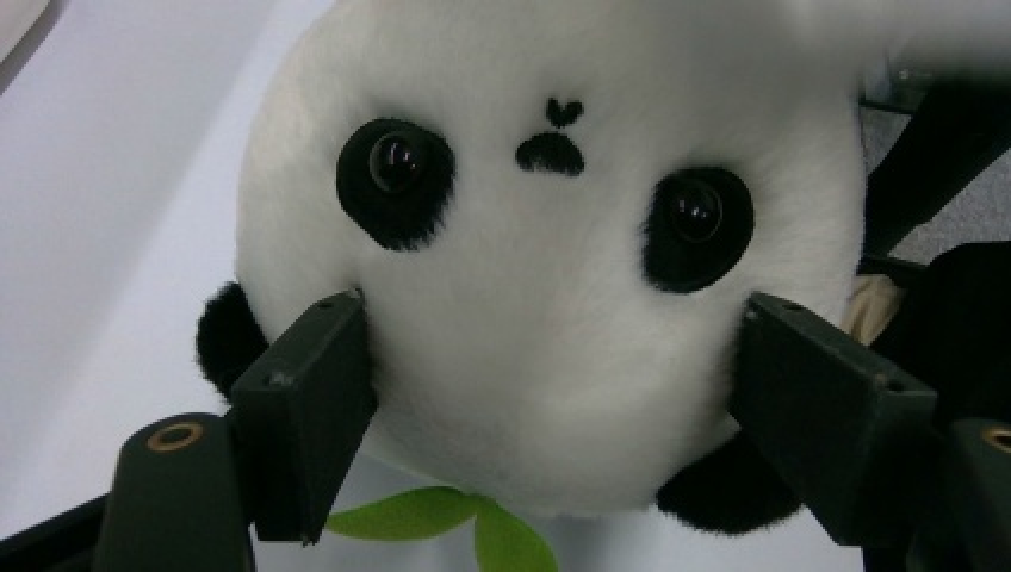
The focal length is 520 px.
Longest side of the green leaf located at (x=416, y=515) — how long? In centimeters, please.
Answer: It comes to about 3.9 cm.
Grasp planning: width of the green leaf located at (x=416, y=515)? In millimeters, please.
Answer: About 12 mm across.
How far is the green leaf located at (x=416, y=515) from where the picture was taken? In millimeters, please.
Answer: That's 150 mm.
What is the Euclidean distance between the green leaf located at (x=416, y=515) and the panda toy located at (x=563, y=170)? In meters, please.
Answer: Just about 0.115 m.
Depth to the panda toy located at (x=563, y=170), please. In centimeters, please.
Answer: It's roughly 8.1 cm from the lens.
